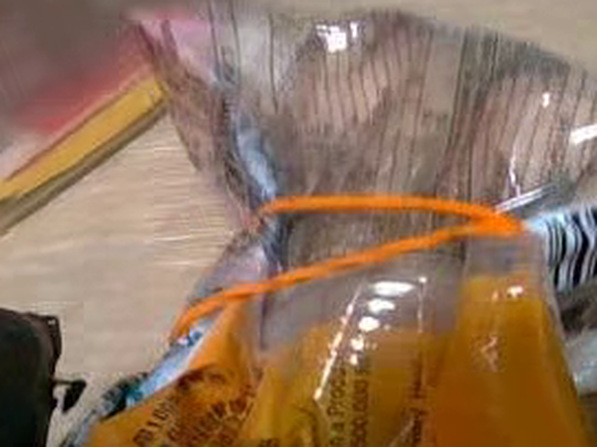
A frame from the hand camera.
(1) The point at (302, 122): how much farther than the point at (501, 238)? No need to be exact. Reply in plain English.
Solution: Estimated 1 in.
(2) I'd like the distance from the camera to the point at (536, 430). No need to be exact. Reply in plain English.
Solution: Estimated at 3 in.
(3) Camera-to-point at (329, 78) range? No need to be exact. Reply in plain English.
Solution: Roughly 5 in.
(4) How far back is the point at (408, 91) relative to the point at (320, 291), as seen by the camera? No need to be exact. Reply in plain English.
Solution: It's 1 in farther away.
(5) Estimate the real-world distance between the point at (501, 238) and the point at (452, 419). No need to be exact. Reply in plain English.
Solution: 1 in
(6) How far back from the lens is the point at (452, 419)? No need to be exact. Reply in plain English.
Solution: 3 in.
